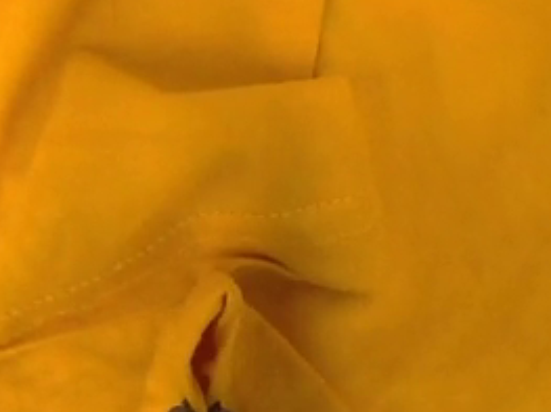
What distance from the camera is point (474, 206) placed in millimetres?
172

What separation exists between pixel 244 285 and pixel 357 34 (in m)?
0.06

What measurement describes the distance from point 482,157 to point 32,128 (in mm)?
92

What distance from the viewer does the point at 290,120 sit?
16.2cm

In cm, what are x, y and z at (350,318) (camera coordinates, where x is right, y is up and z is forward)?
(1.5, -2.3, 16.7)

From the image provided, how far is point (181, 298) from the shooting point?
170 millimetres

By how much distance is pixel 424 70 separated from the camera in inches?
6.85

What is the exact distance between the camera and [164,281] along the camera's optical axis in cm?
16.6

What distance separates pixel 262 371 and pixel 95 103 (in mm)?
63

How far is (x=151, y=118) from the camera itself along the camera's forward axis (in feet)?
0.52

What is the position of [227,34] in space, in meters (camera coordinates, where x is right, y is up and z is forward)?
(-0.010, 0.035, 0.173)

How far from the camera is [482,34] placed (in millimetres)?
174

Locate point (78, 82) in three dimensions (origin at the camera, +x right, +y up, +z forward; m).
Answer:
(-0.039, 0.024, 0.164)

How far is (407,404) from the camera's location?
0.538 feet

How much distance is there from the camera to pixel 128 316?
16.9 cm

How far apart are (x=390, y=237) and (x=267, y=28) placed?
5.0cm

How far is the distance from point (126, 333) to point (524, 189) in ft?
0.28

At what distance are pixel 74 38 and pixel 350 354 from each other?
8.6 centimetres
